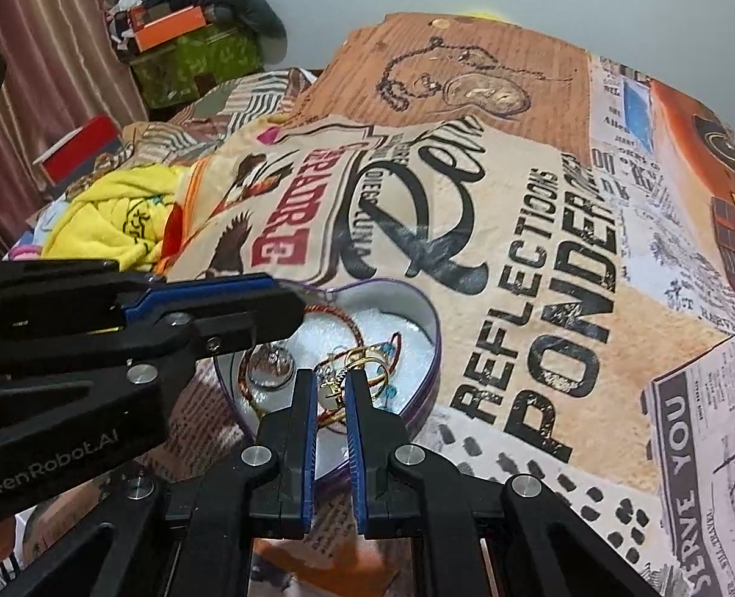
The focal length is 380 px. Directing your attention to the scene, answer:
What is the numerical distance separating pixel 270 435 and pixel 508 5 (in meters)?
1.43

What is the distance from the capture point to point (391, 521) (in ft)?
0.22

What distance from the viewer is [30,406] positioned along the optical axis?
56 mm

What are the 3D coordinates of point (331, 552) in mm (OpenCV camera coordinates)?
(-11, 104, 128)

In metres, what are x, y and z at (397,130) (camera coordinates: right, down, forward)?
(0.040, -0.199, 0.419)

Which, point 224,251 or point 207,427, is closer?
point 207,427

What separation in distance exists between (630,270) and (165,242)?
1.501 ft

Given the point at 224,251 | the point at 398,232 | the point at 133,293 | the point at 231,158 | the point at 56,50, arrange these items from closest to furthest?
the point at 133,293 < the point at 398,232 < the point at 224,251 < the point at 231,158 < the point at 56,50

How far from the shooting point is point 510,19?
0.97m

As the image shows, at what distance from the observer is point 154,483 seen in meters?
0.06

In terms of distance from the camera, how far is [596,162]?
14.14 inches

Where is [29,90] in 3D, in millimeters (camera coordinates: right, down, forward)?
(-1422, -907, 932)

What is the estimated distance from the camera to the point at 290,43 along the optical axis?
138.2 centimetres

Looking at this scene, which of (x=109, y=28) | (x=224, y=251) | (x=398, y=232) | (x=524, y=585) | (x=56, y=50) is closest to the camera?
(x=524, y=585)

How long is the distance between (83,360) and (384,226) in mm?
186

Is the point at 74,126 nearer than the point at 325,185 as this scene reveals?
No

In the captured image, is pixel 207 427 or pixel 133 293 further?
pixel 207 427

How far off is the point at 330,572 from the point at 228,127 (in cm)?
94.1

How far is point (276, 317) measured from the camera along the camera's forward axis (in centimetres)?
12.6

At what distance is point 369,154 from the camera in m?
0.28

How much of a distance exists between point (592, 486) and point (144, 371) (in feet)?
0.63

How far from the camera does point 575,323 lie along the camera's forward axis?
182mm

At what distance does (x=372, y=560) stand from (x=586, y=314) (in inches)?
6.33
